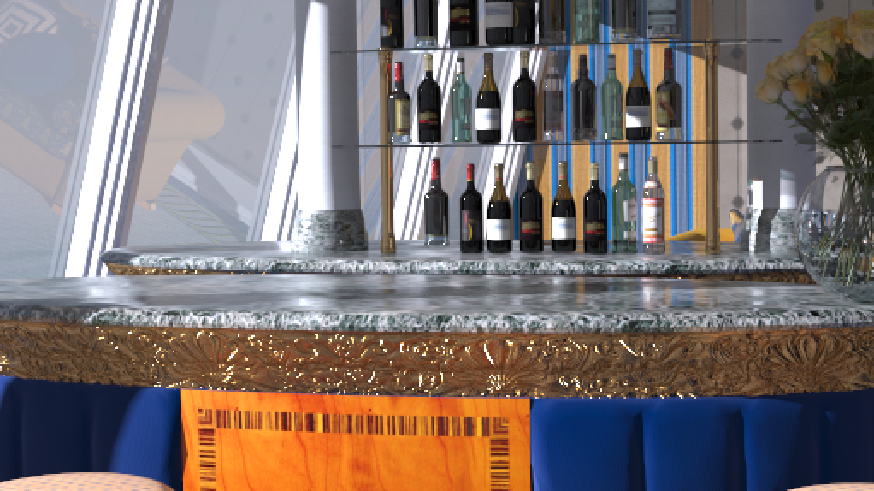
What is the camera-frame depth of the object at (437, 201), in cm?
413.8
